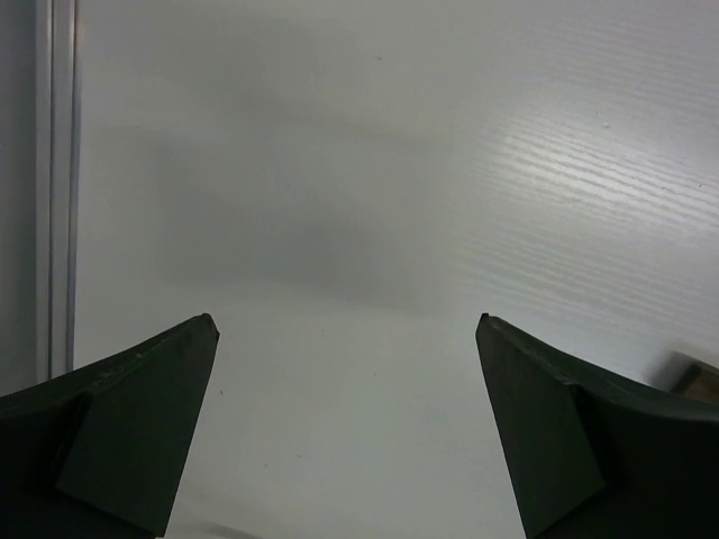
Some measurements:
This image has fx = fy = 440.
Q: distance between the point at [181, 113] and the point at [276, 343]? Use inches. 5.7
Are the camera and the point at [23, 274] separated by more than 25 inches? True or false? false
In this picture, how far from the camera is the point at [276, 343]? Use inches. 10.9
